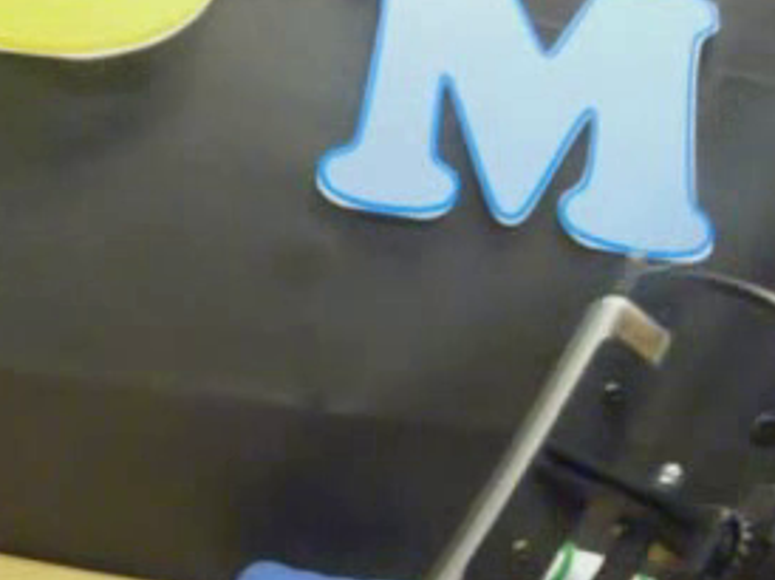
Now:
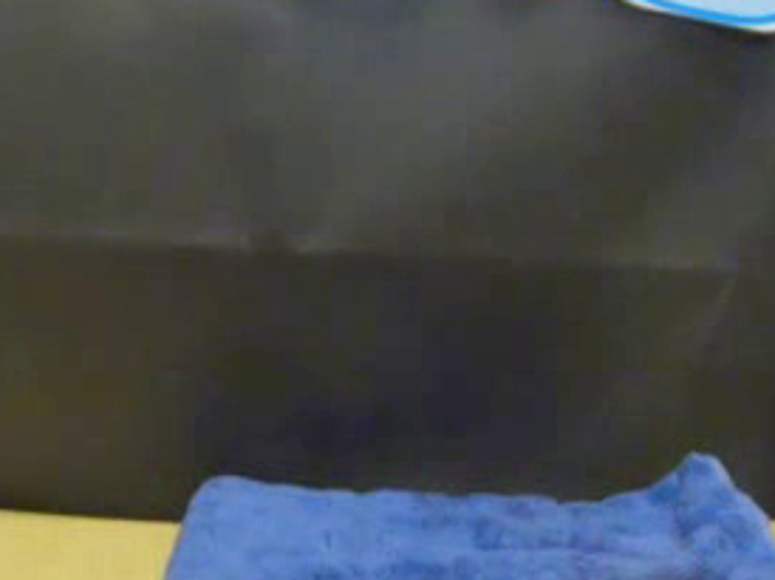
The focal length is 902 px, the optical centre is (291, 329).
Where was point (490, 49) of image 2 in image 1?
[481, 273]
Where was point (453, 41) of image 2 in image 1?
[454, 266]
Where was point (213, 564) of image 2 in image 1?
out of view
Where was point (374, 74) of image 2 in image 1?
[395, 289]
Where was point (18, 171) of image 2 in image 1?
[145, 337]
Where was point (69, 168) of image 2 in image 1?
[180, 338]
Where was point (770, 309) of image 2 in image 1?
[679, 466]
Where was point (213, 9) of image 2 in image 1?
[288, 236]
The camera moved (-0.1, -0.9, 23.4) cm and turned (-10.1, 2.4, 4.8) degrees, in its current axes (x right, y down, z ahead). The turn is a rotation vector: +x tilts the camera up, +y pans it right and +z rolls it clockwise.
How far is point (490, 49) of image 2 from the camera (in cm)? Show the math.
In image 1: (481, 273)
Lens distortion: too large to triangulate
Depth ~ 51.0 cm
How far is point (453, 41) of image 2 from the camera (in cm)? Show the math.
In image 1: (454, 266)
Lens distortion: too large to triangulate
Depth ~ 50.6 cm
